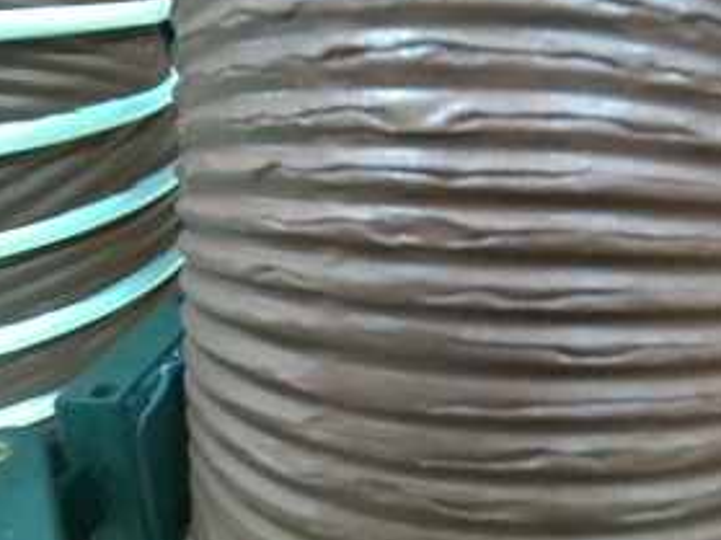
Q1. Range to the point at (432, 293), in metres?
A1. Its depth is about 0.050 m.

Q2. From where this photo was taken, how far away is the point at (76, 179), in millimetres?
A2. Close to 97 mm.

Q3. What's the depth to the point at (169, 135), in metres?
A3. About 0.116 m from the camera.

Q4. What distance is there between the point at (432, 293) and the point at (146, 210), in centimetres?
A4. I'd say 7.7 cm.

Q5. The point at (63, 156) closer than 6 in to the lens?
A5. Yes.

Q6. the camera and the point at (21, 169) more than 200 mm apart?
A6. No.

